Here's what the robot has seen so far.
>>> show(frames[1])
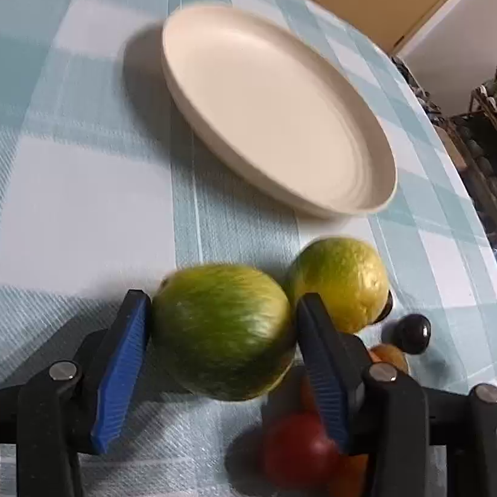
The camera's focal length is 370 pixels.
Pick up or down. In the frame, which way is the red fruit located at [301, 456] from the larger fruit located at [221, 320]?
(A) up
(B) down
(B) down

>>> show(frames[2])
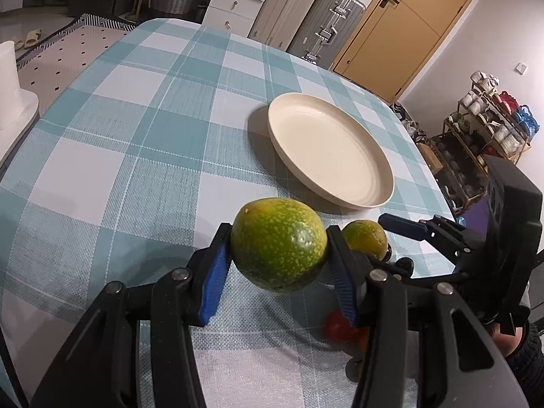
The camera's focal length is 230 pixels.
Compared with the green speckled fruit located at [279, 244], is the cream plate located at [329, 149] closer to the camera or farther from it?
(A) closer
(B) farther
(B) farther

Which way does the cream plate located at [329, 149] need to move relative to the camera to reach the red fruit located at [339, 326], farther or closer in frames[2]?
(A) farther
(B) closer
(B) closer

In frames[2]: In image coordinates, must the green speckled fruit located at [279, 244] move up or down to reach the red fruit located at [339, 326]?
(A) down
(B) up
(A) down

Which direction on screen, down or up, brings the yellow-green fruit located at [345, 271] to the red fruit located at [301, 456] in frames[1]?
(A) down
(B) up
(A) down

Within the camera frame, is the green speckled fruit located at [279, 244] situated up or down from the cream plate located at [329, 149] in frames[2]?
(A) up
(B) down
(B) down

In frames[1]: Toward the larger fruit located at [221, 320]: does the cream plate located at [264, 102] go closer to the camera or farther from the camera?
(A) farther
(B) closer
(B) closer

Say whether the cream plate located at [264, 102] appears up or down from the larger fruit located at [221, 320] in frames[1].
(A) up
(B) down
(A) up

